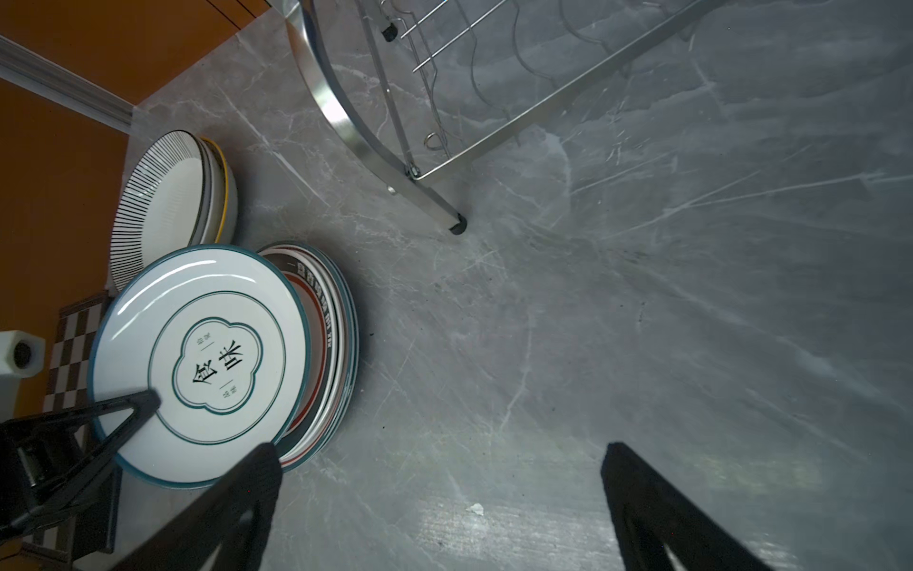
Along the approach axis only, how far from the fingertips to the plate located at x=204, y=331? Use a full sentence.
Depth-wise, along the approach, the plate located at x=204, y=331 lies in front of the fingers by 7.0 inches.

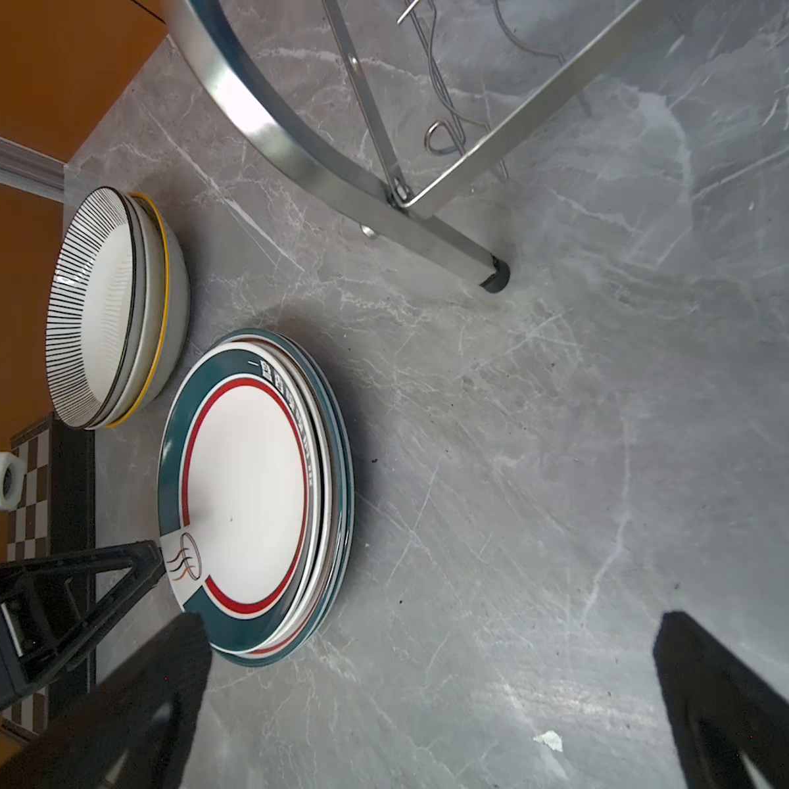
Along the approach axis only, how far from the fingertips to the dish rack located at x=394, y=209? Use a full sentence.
Depth-wise, along the approach, the dish rack located at x=394, y=209 lies in front of the fingers by 4.1 inches.

